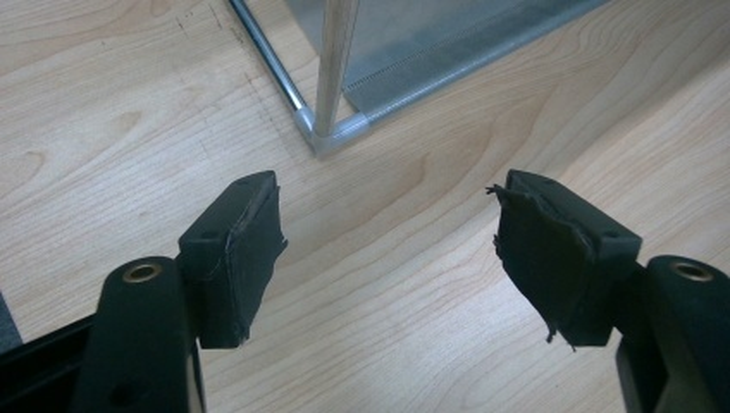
point [190, 305] distance from viewpoint:
0.071 meters.
point [600, 322] distance from lens:
0.075 meters.
depth at point [687, 248]:
0.238 meters.
point [97, 124] distance from viewpoint:
0.197 meters.
